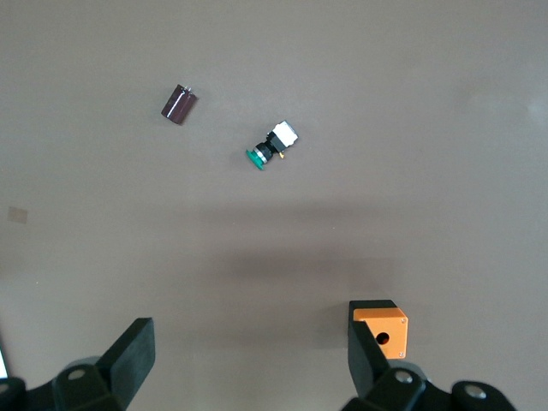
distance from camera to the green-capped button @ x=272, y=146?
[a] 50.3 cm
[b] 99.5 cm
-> [a]
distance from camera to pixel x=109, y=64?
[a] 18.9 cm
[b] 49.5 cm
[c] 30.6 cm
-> [b]
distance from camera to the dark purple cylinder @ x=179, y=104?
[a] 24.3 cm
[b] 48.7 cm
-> [b]
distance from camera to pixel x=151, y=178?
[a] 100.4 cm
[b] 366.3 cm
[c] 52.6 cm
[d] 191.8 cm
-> [c]
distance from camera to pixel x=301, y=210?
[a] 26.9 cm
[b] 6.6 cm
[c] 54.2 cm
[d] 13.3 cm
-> [c]
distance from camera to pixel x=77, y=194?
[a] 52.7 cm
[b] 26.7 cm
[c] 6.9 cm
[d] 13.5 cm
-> [a]
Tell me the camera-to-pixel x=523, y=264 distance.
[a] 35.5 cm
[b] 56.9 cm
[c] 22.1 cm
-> [b]
